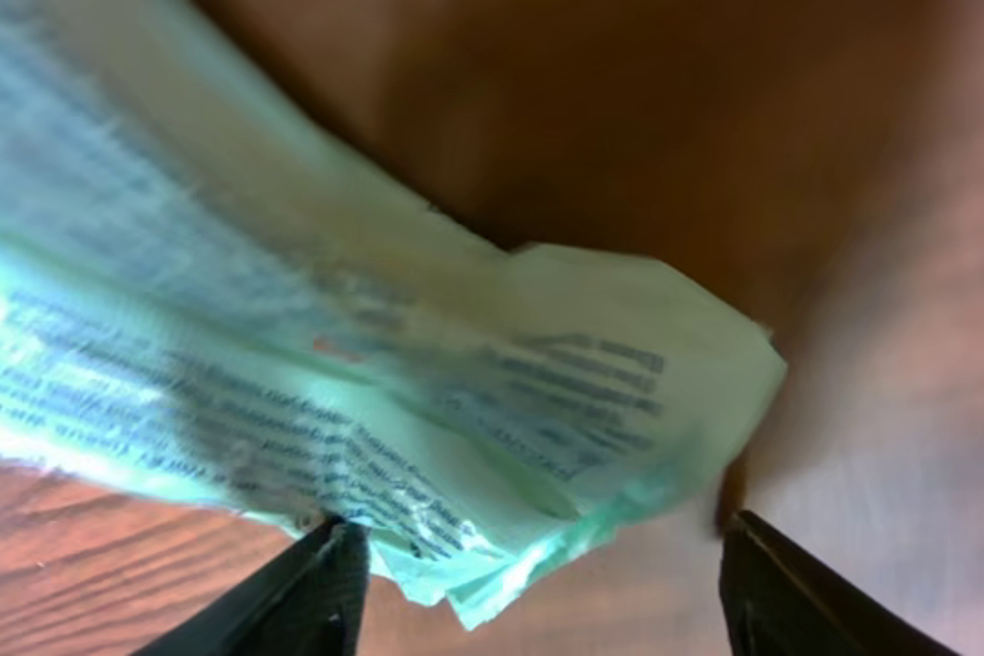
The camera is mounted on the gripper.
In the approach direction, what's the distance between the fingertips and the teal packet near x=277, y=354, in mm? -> Something like 5mm.
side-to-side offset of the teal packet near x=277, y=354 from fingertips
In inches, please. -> 1.5in left, more or less.
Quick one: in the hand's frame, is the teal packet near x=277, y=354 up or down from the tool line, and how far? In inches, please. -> Go 1.2in up.
